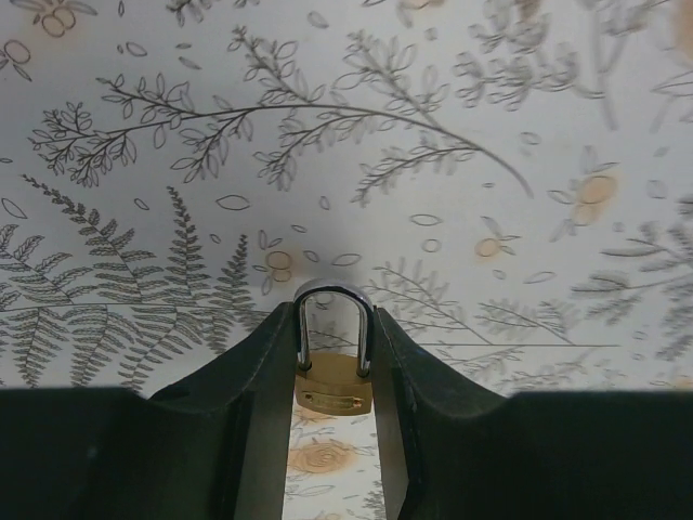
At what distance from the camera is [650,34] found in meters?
0.125

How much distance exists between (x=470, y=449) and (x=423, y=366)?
0.047m

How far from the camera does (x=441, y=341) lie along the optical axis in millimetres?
184

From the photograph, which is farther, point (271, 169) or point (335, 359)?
point (335, 359)

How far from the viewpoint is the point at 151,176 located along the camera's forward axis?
0.134 meters

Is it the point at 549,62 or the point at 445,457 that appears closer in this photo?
the point at 445,457

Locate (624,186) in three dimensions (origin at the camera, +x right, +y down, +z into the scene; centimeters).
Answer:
(10.4, -2.8, 15.2)

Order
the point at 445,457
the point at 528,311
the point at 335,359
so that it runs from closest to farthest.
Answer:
the point at 445,457 → the point at 335,359 → the point at 528,311

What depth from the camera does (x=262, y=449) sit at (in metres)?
0.071

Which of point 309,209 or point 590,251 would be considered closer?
point 309,209

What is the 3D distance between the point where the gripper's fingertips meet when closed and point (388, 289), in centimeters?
2.8

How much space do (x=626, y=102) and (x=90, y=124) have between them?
16.7 centimetres

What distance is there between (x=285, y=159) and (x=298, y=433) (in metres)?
0.138

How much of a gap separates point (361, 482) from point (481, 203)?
0.173 m

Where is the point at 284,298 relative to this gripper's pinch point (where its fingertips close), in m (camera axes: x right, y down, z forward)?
(-0.019, -0.005, 0.014)

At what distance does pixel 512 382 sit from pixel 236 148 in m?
0.166

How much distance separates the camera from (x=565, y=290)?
17.6 centimetres

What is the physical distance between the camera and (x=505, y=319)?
0.181m

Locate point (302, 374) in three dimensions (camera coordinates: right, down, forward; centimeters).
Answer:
(-1.3, 3.9, 15.2)

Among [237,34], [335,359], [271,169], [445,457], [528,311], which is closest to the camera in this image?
[445,457]

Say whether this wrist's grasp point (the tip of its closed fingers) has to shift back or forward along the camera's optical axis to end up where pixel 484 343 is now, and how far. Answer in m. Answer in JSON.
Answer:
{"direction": "forward", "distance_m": 0.039}

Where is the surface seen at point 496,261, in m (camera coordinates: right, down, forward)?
(0.061, -0.001, 0.164)

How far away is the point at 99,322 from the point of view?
6.36 inches

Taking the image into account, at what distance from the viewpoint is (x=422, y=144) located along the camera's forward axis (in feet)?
0.448

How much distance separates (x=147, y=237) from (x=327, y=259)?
63 millimetres

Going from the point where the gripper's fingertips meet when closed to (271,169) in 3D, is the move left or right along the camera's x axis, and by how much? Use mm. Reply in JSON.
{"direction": "left", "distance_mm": 20}

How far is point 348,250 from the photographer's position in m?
0.155
